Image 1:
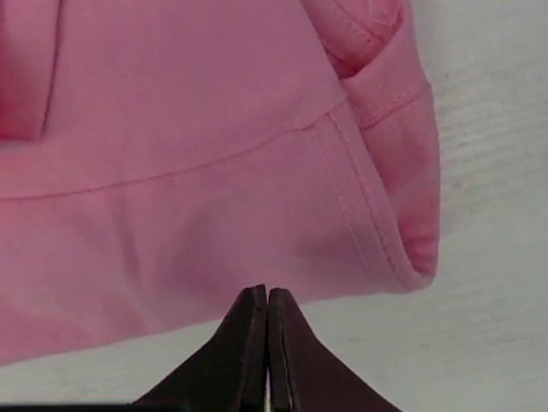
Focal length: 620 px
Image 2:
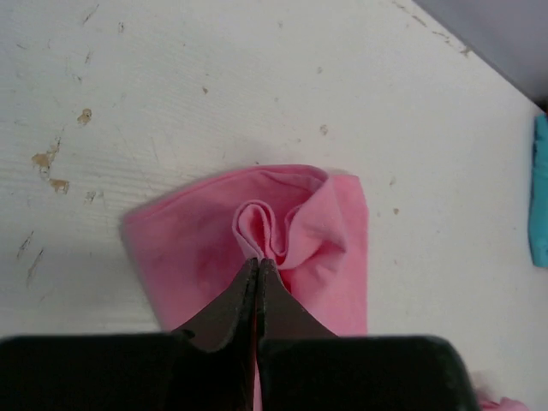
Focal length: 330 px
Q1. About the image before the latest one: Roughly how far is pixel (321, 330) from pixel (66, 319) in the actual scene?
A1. 0.083 m.

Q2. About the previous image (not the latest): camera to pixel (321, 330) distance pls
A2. 0.205 m.

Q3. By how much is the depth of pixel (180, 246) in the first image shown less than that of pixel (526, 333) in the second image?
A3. 0.275 m.

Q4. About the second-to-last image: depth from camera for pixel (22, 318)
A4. 0.200 m.

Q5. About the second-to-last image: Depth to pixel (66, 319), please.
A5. 0.199 m.

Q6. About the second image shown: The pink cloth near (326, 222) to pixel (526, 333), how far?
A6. 0.442 m.

